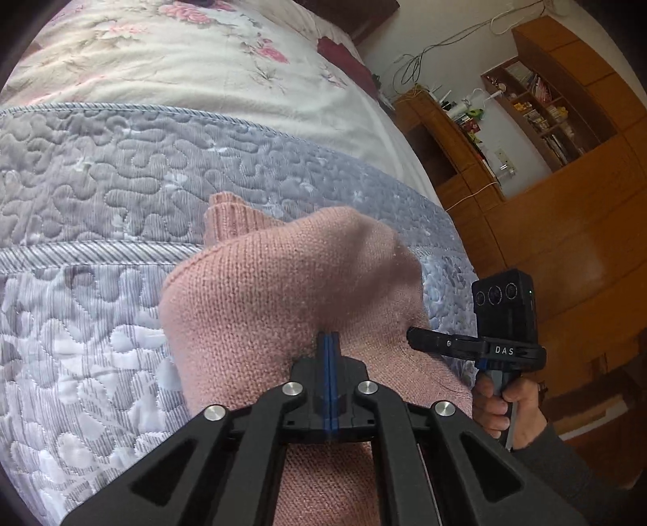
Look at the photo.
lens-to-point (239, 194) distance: 7.8 inches
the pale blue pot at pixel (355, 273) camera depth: Not in view
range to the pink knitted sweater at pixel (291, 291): 4.0 inches
